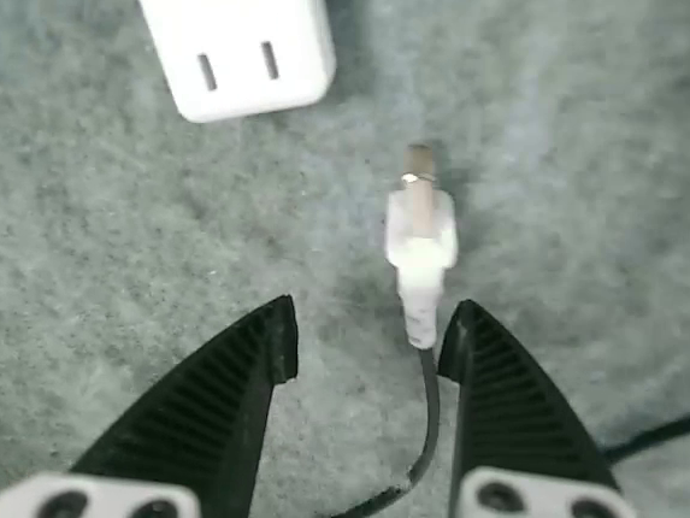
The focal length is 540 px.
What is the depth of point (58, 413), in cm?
17.4
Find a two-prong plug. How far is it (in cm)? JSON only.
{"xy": [422, 236], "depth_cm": 11.4}
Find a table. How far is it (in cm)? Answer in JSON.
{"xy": [578, 84], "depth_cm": 11.3}
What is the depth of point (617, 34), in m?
0.11
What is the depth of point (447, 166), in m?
0.12
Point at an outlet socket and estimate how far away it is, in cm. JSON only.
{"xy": [235, 24], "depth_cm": 9.3}
